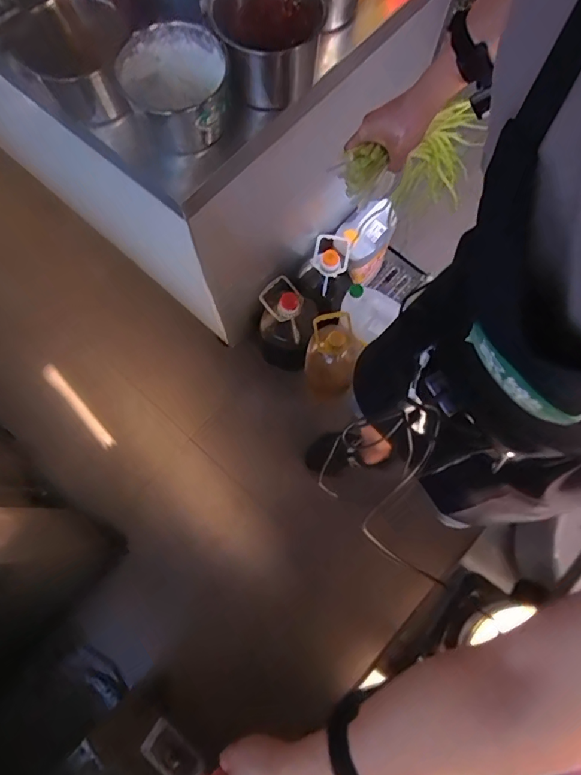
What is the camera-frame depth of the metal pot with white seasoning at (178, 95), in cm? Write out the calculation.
Opposite edges: (174, 20), (175, 154)
Real size across the line of sight ≈ 19.9 cm
Apparent size = sqrt((175 - 174)^2 + (154 - 20)^2) = 134 px
Focal length ≈ 460 px
Distance from the camera = focal length * real size / apparent size = 460 * 19.9 / 134 = 68.3 cm
